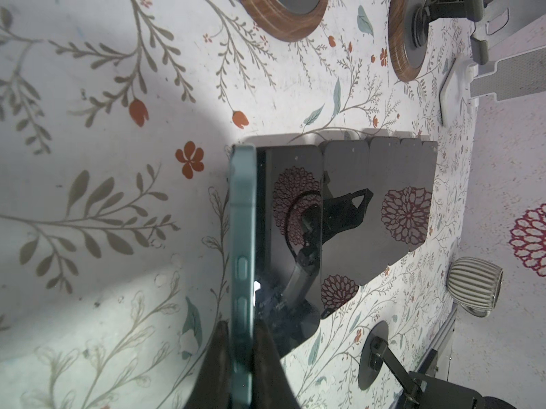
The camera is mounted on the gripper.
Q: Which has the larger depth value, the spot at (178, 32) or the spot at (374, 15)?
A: spot at (374, 15)
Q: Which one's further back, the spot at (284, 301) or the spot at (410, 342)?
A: spot at (410, 342)
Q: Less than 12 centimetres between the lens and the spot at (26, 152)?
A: yep
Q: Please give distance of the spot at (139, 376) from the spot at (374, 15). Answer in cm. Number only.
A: 31.9
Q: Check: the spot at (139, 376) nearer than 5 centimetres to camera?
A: nope
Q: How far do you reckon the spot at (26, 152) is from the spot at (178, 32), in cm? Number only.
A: 8.1
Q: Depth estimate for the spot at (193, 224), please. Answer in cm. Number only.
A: 12.1
